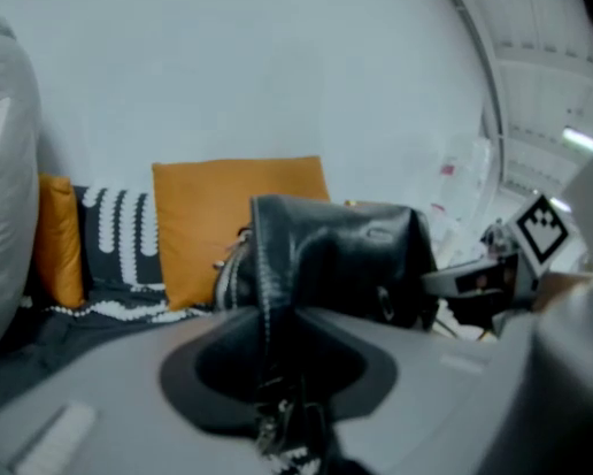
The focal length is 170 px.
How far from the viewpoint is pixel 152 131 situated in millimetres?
312

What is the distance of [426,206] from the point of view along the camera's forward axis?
89.3 cm

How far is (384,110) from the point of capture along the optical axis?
24.24 inches

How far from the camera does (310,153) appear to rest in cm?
55.8

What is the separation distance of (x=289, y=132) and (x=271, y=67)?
8.28 inches

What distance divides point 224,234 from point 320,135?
0.462 metres

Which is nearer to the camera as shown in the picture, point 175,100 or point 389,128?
point 175,100

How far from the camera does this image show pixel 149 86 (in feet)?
0.823

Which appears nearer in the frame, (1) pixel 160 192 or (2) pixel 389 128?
(1) pixel 160 192

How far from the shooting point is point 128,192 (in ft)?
1.120

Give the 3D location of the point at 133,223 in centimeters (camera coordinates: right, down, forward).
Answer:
(-43.8, -2.9, 35.0)

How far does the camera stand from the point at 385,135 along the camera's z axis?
67.5 centimetres

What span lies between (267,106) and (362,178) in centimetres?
49.4

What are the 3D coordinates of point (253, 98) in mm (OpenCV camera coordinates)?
(-114, -397, 394)

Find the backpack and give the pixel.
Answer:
[346, 261]

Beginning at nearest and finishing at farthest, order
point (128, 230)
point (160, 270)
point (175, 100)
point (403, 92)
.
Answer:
point (175, 100), point (128, 230), point (160, 270), point (403, 92)

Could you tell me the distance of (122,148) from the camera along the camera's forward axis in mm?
289

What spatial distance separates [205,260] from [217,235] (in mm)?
61
